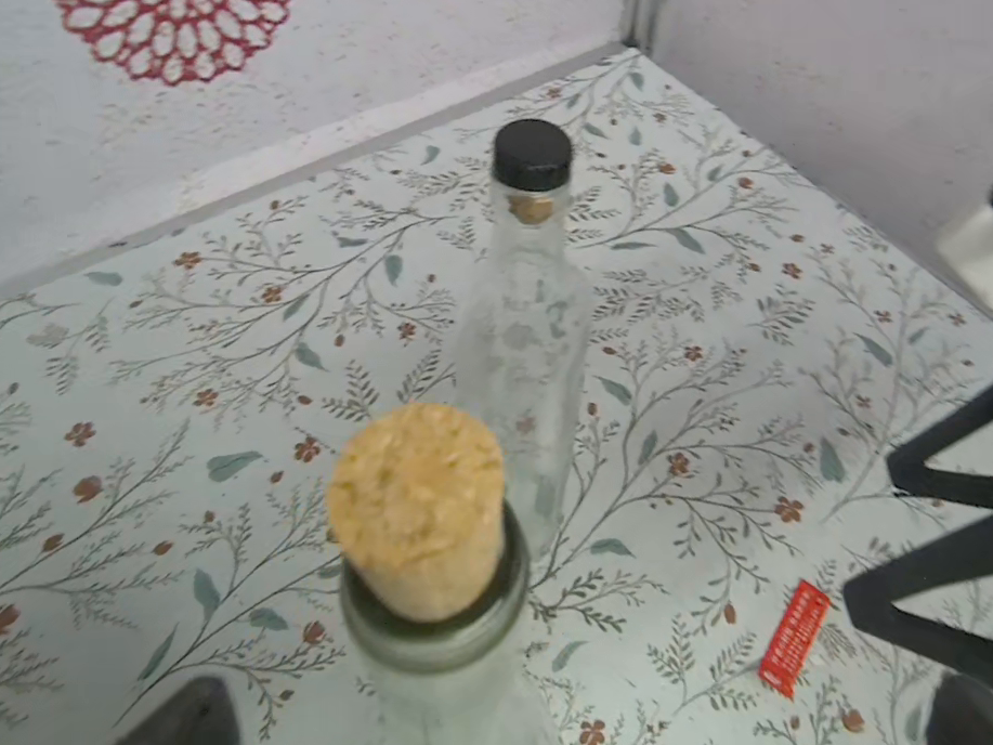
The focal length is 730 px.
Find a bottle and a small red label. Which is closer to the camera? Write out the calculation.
Bottle: at (531, 296), depth: about 29.6 cm
Small red label: at (806, 608), depth: about 42.8 cm
Compare the depths: 29.6 < 42.8
Closer to the camera: bottle
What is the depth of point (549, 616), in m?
0.412
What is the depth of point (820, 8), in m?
0.671
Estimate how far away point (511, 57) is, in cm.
75.2
